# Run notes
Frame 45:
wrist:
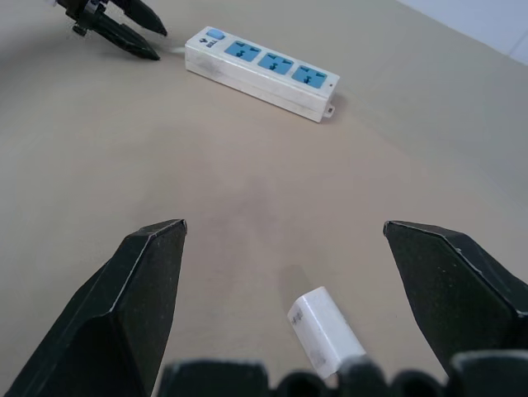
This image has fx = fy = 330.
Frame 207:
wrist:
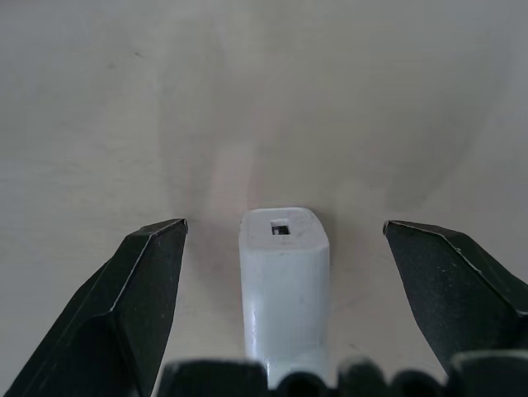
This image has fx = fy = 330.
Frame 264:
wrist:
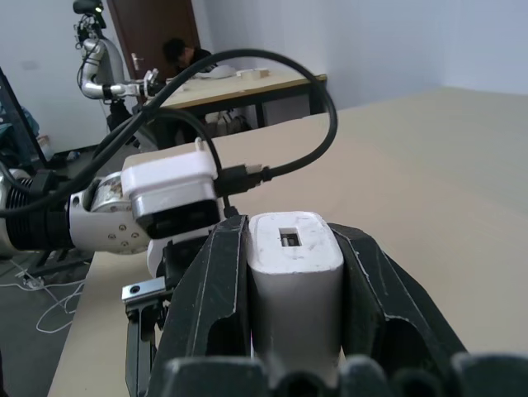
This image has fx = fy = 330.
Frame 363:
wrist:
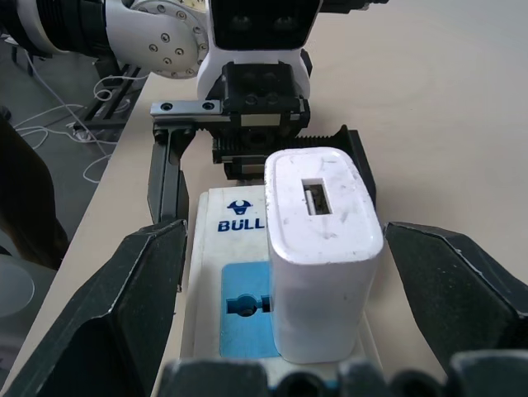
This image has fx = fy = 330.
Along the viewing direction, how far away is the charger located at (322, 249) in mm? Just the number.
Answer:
77
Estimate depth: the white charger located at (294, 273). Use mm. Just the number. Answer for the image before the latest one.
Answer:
70
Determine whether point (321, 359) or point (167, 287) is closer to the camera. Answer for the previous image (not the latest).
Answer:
point (321, 359)
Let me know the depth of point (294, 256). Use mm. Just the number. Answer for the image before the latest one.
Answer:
75
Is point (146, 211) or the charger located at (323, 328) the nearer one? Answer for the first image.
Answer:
charger located at (323, 328)
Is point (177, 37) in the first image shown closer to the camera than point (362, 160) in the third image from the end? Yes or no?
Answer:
No.
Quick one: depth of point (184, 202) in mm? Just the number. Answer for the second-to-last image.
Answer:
169
